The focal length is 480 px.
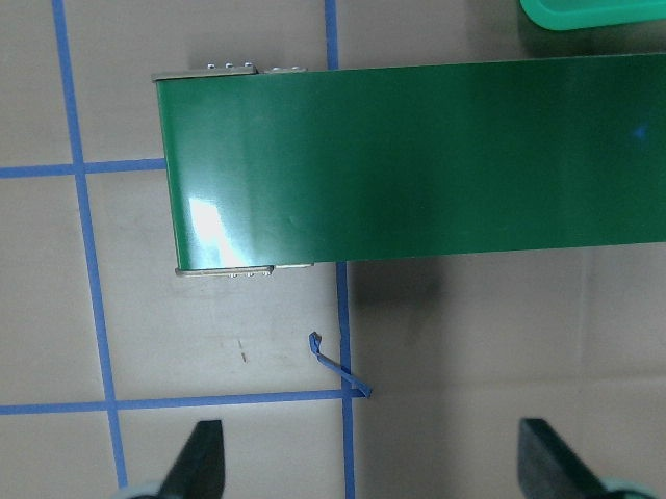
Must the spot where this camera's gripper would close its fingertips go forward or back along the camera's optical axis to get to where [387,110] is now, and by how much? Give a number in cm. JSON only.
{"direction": "forward", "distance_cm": 21.3}

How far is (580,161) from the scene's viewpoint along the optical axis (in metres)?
0.384

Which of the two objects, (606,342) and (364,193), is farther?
(606,342)

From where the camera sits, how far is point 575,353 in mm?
489

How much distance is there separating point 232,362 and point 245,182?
7.79 inches

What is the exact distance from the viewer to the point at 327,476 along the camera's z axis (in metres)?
0.509

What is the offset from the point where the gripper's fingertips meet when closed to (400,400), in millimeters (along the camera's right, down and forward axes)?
(53, 98, 334)

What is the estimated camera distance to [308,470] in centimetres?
50.7

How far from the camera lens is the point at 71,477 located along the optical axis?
1.650ft

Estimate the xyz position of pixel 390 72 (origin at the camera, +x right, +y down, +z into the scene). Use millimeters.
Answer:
(41, -135, 368)

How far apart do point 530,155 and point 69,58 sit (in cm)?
40.8

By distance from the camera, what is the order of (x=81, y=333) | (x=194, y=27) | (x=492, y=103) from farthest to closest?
(x=81, y=333)
(x=194, y=27)
(x=492, y=103)

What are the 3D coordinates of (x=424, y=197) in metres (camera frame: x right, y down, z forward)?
(0.069, -0.042, 0.386)

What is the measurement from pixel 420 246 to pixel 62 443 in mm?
419

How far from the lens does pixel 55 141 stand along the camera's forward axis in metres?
0.442

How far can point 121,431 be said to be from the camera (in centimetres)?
49.5

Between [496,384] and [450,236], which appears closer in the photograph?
[450,236]

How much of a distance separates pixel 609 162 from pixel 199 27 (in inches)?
14.42

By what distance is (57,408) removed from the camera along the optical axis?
0.489 meters

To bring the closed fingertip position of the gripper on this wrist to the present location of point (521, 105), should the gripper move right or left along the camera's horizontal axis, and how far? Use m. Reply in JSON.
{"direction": "right", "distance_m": 0.132}

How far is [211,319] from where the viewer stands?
475mm

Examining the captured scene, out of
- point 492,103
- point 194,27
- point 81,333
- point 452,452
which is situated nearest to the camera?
point 492,103

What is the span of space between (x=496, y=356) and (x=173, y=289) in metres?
0.329

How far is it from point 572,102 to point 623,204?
3.68 inches

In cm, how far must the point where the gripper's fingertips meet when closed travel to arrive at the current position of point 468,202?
26.4

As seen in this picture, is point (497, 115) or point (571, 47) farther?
point (571, 47)

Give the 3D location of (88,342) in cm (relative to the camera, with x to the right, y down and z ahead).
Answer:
(-24.6, 9.3, 47.7)
